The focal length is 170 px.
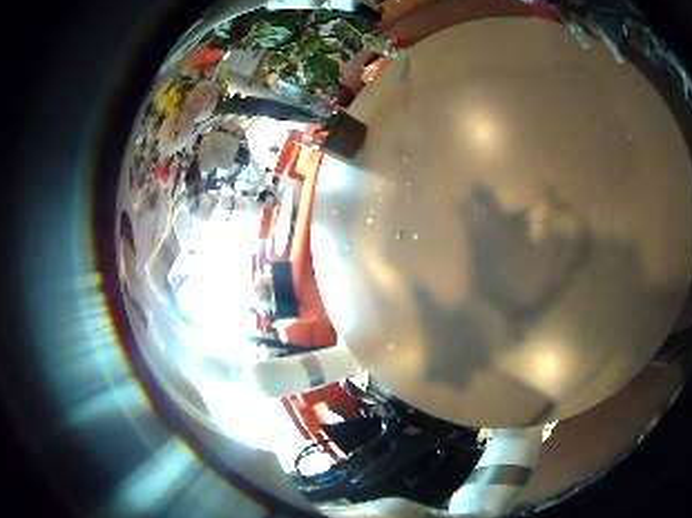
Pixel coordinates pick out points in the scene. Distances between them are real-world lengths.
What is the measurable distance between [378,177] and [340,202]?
0.14m

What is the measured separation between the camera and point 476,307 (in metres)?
0.15

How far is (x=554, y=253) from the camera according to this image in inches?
2.95

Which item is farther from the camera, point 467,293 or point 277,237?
point 277,237

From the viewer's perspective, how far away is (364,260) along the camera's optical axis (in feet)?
1.06

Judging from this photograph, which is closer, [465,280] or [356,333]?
[465,280]

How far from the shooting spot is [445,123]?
172mm

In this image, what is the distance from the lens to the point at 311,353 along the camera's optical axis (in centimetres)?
45.8

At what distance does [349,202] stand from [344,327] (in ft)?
0.92

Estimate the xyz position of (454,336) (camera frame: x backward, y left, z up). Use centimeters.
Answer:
(-17.6, -12.4, -10.5)

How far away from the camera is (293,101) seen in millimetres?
275

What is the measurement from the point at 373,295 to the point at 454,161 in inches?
10.08

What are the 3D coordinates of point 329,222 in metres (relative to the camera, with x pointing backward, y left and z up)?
(-0.458, 0.047, 0.095)

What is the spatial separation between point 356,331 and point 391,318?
11.5 centimetres

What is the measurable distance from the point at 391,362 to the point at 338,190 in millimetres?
401

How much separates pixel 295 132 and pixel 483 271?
455mm

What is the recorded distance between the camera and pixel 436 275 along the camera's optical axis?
0.647ft

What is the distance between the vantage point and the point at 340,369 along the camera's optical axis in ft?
1.42

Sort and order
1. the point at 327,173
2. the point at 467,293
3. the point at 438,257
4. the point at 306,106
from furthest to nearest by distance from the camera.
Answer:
1. the point at 327,173
2. the point at 306,106
3. the point at 438,257
4. the point at 467,293

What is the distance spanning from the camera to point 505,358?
119 millimetres

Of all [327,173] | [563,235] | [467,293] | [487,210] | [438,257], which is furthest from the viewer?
[327,173]

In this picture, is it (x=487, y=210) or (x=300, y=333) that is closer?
(x=487, y=210)

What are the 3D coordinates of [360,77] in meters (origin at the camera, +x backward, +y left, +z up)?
(-1.706, 0.110, 2.712)
